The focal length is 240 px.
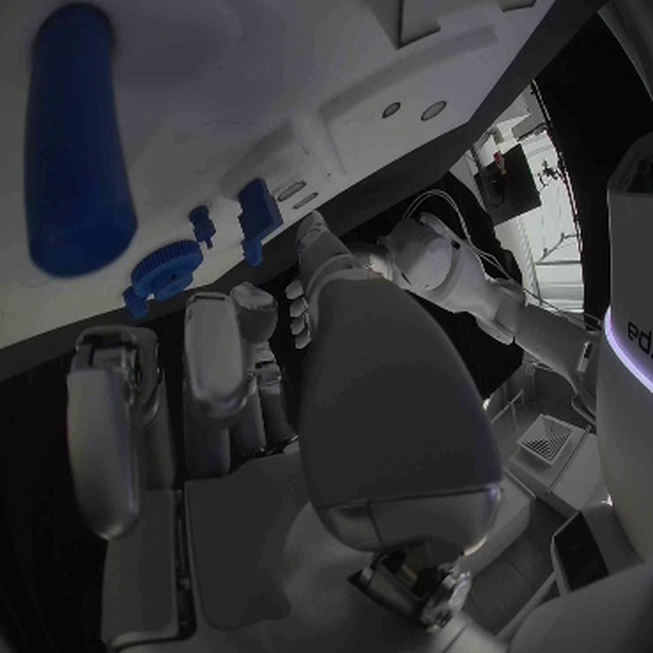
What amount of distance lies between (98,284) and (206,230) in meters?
0.088

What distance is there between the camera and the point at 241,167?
11.3 cm

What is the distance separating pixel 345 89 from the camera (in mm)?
97

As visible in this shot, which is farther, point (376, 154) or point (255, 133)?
point (376, 154)

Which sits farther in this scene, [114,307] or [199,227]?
[114,307]

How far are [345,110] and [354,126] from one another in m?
0.020

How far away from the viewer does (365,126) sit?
131mm

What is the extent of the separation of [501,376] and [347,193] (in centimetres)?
161.7

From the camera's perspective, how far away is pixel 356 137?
0.461 feet

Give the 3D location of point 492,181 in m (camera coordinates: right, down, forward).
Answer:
(1.125, -0.748, 1.262)

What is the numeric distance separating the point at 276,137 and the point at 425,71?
87 millimetres

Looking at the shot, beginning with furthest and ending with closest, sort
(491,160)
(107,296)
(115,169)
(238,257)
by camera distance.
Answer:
(491,160) → (238,257) → (107,296) → (115,169)

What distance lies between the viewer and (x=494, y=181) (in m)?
1.251

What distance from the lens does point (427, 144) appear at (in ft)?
0.808

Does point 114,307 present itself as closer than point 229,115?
No

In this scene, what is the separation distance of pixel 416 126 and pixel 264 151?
0.135 meters

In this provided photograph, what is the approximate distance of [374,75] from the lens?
0.306 feet

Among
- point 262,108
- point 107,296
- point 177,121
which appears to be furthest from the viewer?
point 107,296

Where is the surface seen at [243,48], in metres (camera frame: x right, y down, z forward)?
(-0.025, -0.070, 0.051)

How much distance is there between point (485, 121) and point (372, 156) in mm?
225

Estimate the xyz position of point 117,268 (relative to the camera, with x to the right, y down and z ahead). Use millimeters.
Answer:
(-140, -30, 120)

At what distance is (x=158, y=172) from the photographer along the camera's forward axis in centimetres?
7.8

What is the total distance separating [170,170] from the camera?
8.3 cm
